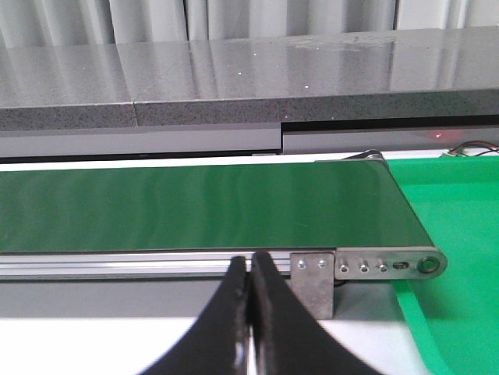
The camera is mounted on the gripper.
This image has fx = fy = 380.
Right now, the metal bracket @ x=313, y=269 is 19.2 centimeters from the gripper tips.
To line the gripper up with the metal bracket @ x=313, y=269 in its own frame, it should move 4.7 centimeters right and 10.0 centimeters down.
